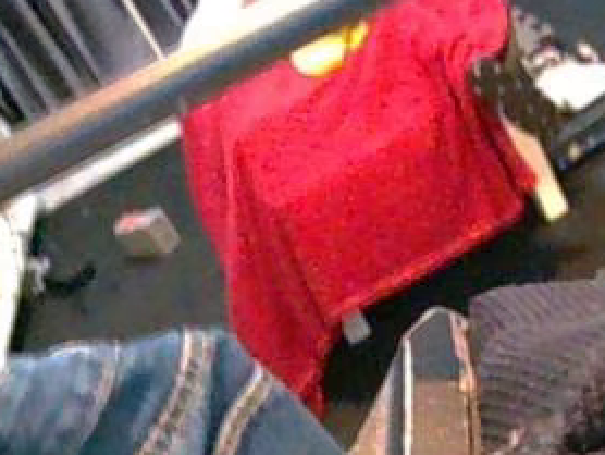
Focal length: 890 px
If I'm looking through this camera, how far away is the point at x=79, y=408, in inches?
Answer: 12.1
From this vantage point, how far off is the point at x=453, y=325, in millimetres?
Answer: 91
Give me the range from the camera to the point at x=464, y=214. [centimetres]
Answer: 137.4
